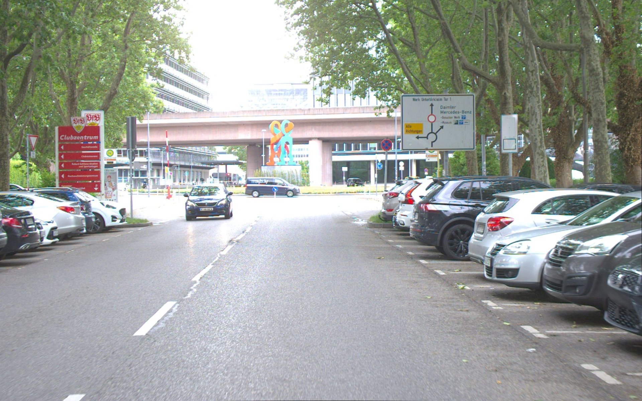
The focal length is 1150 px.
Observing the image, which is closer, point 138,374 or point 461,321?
point 138,374

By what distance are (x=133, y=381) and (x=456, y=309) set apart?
18.8ft

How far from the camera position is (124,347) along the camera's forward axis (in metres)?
10.6

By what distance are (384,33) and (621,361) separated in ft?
152

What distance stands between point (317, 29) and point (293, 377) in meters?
42.4

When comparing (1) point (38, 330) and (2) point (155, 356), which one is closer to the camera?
(2) point (155, 356)

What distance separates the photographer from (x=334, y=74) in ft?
162

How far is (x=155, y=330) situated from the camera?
11679mm

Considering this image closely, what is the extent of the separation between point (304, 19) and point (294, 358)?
4094 cm

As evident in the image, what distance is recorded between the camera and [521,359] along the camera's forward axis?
32.8 ft

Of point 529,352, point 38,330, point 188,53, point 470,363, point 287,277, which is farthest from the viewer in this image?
point 188,53

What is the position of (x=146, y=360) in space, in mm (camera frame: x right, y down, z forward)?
(-1464, 1386, 9719)

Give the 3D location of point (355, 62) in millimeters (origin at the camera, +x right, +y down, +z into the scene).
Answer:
(1733, -6367, 54771)

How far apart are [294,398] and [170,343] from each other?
9.54 ft

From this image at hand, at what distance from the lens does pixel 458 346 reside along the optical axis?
425 inches

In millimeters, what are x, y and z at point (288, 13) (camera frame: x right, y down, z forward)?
(-1295, -7814, 49364)

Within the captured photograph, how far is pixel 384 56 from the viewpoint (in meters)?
60.3

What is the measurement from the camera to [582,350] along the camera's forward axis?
10.5 meters

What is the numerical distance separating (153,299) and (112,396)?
6.64 metres

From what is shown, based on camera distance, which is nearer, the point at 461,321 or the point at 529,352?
the point at 529,352

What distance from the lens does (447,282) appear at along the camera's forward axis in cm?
1736

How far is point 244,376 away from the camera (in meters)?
9.00

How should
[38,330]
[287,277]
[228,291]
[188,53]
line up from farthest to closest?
1. [188,53]
2. [287,277]
3. [228,291]
4. [38,330]
